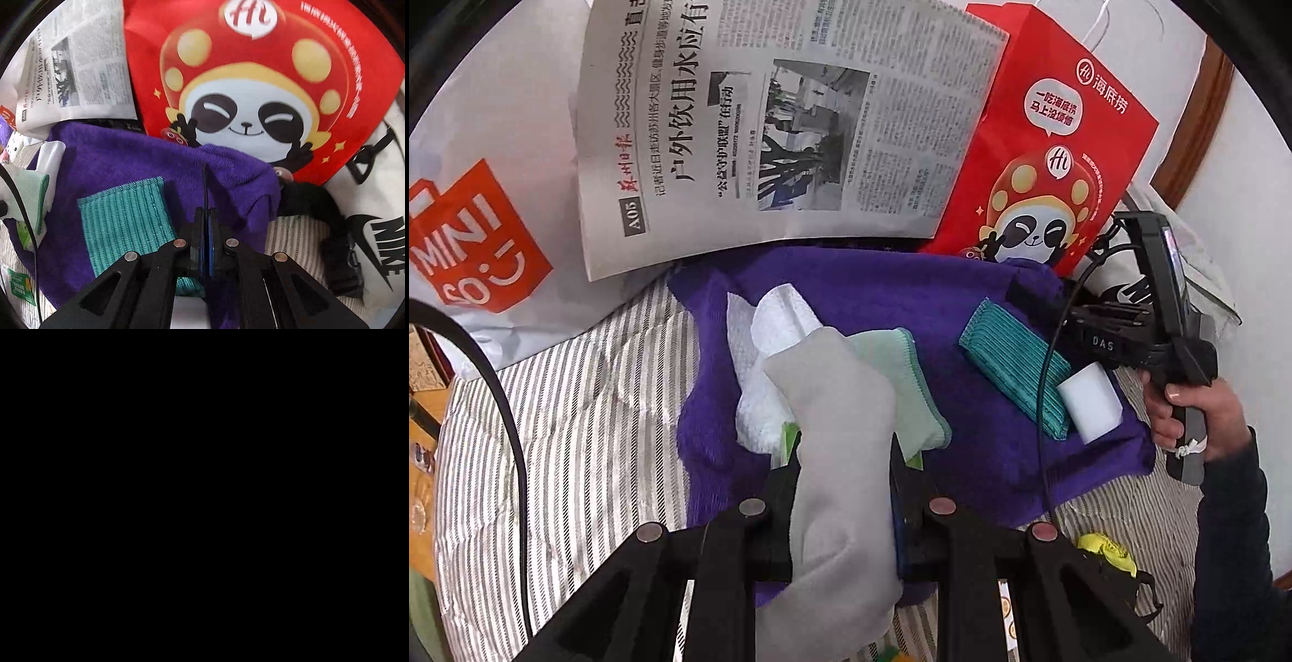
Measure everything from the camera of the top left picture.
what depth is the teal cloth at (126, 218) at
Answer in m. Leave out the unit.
0.12
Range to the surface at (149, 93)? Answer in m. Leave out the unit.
0.12
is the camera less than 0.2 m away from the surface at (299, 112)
yes
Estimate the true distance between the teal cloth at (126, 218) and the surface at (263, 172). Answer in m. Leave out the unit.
0.12
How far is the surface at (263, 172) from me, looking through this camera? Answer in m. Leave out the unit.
0.13
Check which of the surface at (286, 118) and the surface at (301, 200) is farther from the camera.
surface at (301, 200)
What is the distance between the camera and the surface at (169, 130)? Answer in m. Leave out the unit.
0.15
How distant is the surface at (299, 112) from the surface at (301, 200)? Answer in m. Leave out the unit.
0.10
